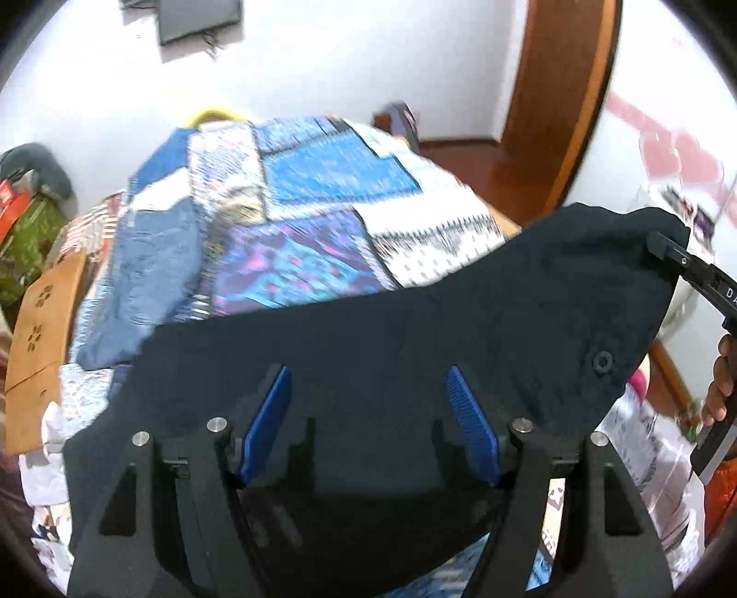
Locate the patchwork bedspread with one point. (Use "None" if it's out of view.)
(295,221)
